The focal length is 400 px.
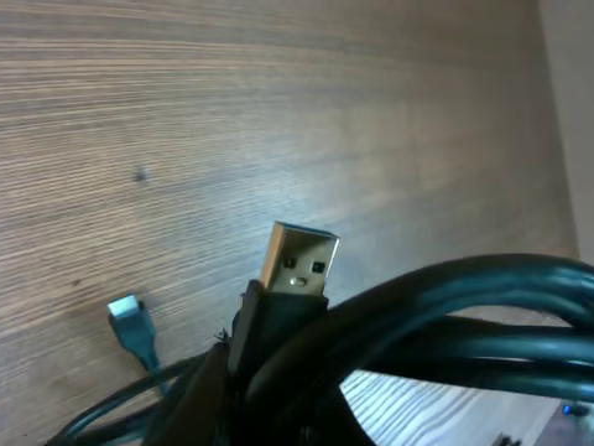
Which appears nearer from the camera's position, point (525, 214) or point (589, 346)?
point (589, 346)

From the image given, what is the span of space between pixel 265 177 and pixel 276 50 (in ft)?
0.354

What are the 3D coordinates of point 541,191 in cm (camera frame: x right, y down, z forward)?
(39.5, -5.1, 68.0)

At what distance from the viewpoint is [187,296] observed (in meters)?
0.260

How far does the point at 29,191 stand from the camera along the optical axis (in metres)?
0.204

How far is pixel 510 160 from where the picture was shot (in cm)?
61.0

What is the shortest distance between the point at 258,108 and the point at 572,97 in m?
0.673

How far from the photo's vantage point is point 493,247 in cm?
55.3

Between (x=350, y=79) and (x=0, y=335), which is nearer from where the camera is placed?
(x=0, y=335)

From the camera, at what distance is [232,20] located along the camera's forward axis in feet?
0.985

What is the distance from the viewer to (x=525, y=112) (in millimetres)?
658

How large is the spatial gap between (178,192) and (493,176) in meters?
0.463

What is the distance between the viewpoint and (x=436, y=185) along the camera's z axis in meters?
0.472

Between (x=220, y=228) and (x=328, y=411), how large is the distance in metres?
0.226

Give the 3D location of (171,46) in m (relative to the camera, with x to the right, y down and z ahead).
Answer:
(-0.085, -0.119, 0.265)

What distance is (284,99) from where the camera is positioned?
0.328 m

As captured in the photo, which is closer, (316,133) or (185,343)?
(185,343)

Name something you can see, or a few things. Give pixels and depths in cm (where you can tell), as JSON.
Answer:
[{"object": "small pale blue plug", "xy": [124, 310], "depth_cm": 23.1}, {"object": "flat rectangular metal USB plug", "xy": [300, 263], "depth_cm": 7.6}, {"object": "cables", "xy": [458, 283]}]
